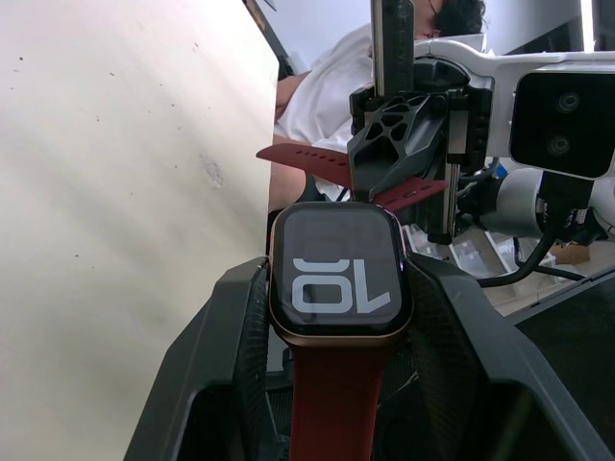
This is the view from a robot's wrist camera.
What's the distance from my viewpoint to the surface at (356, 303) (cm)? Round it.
8cm
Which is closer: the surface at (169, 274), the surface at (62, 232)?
the surface at (62, 232)
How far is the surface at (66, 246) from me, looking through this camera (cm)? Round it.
15cm
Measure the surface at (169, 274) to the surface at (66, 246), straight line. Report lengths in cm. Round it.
5cm
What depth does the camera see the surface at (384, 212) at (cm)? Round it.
10cm
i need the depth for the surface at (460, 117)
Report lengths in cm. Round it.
16cm
